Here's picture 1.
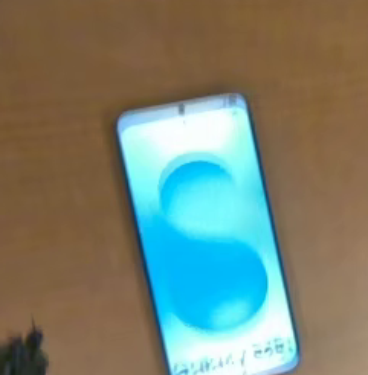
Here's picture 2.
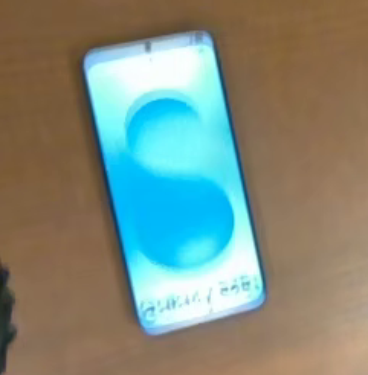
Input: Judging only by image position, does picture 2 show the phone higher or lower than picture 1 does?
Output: higher
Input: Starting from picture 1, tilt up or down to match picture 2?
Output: down
